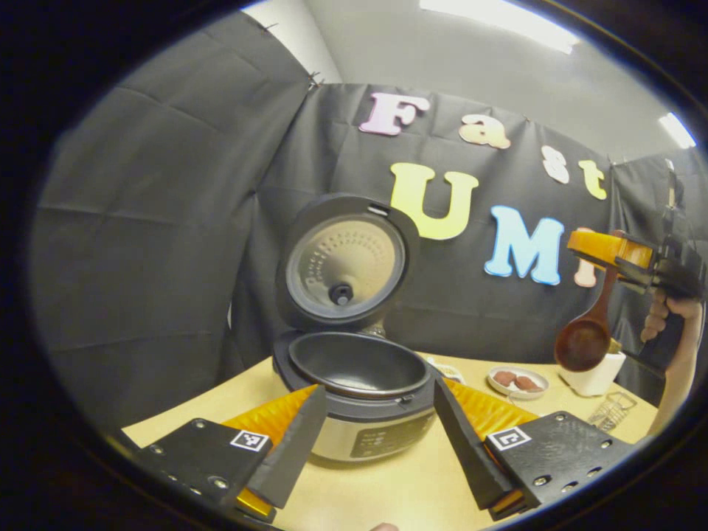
Input: Compute the depth of the dark inner pot at (x=356, y=365) in camera coordinates. Measure in mm. Return JSON.
Output: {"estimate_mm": 383}
Input: Which one is farther, camera-wise: pixel (x=399, y=284) or the rice cooker at (x=368, y=414)? Return JSON.
Output: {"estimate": "pixel (x=399, y=284)"}
Input: Which of these two is further from the camera: pixel (x=443, y=268), pixel (x=194, y=199)? Return JSON.
Output: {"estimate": "pixel (x=443, y=268)"}
Input: In this picture, how far from the camera is pixel (x=525, y=300)? Measure in mm. Return JSON.
Output: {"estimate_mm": 765}
Input: So how far away from us is pixel (x=414, y=282) in this picture? Measure in mm. Return JSON.
Output: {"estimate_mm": 843}
Input: Please tell me the depth of pixel (x=316, y=120) as seen from the camera. Measure in mm. Return JSON.
Output: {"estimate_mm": 889}
